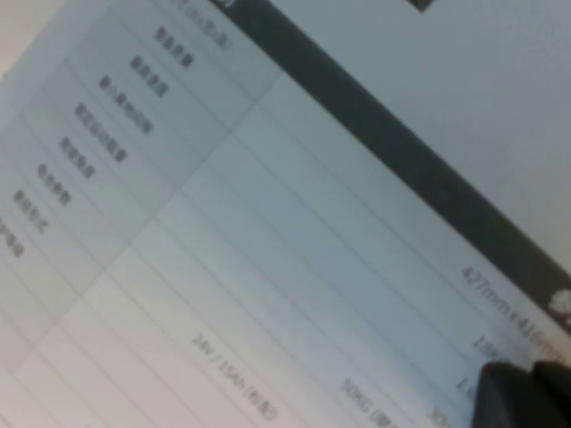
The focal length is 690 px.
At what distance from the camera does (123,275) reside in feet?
0.481

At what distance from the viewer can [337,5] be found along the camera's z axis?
0.461ft

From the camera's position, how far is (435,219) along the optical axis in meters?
0.133

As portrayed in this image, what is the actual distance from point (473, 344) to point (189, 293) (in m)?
0.057

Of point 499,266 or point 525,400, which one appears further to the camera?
point 499,266

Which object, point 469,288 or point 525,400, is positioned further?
point 469,288

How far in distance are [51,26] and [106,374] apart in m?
0.078

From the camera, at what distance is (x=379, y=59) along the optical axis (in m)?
0.138

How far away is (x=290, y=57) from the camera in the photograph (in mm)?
141

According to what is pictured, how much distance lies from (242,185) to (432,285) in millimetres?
42

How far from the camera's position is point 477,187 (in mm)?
132

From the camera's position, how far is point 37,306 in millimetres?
151

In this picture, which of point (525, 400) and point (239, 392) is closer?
point (525, 400)

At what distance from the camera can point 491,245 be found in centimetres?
13.0

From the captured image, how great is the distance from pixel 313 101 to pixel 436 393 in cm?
6.1

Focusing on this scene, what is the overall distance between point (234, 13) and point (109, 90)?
1.25 inches

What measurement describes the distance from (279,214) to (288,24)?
0.038 meters

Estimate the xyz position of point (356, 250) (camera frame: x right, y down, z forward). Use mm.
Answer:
(14, 7, 136)

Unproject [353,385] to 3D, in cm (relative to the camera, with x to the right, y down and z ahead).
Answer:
(1.3, 3.3, 13.4)

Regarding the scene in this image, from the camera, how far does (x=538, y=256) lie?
0.128 m

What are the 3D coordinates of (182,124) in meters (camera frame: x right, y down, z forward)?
(-0.022, -0.019, 0.145)
